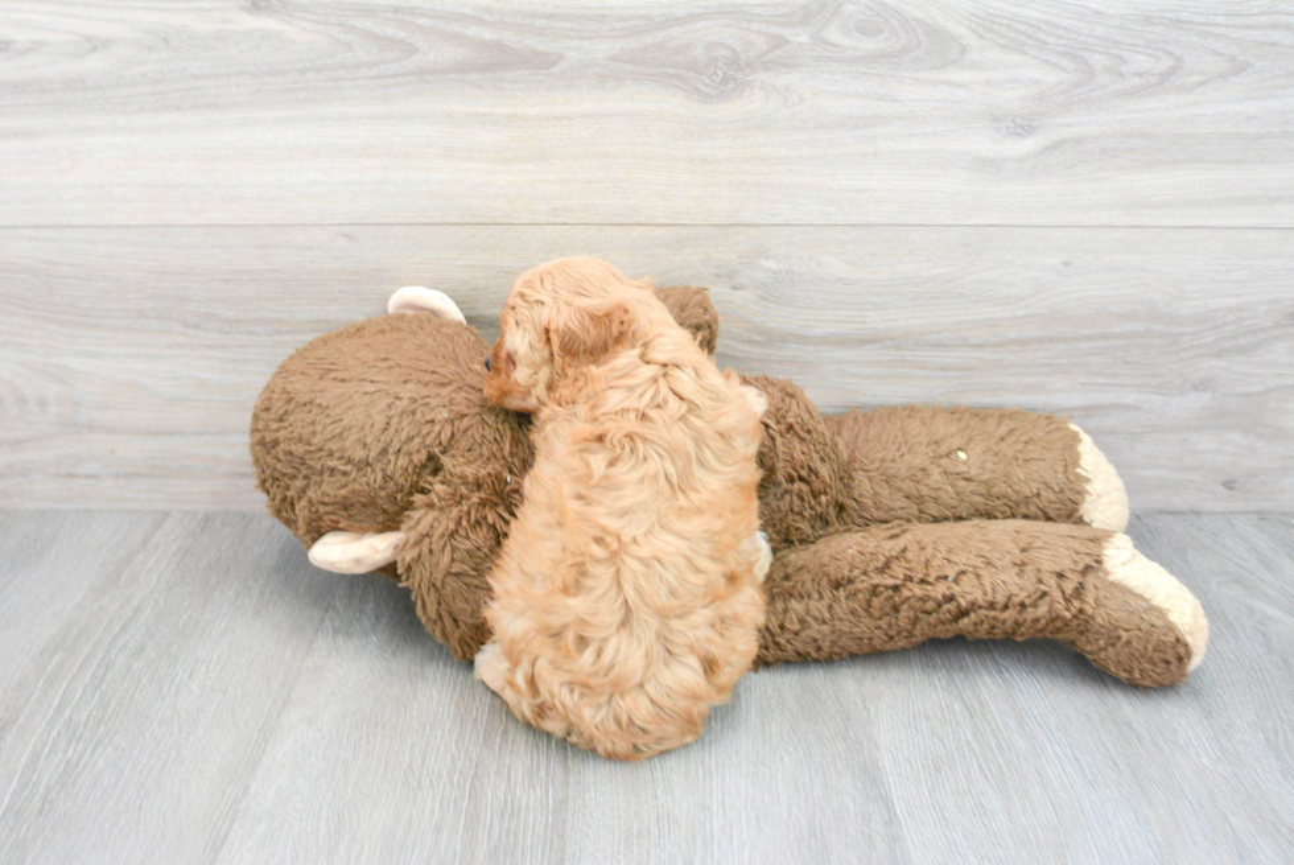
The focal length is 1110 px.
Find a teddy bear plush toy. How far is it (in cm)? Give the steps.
Pixel: (825, 505)
Edge pixels: (251, 432), (1202, 610)
Size in pixels = √((1202 - 251)² + (610 - 432)²) = 968 px
Real size ≈ 55.3 cm
Distance from the camera = focal length × real size / size in pixels = 1110 × 55.3 / 968 = 63.4 cm
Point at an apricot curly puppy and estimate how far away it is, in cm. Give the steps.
Pixel: (622, 519)
Edge pixels: (602, 262), (638, 757)
Size in pixels = √((638 - 602)² + (757 - 262)²) = 496 px
Real size ≈ 25.2 cm
Distance from the camera = focal length × real size / size in pixels = 1110 × 25.2 / 496 = 56.4 cm
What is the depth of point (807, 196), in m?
0.69
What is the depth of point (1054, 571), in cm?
62.3
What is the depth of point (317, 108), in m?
0.67
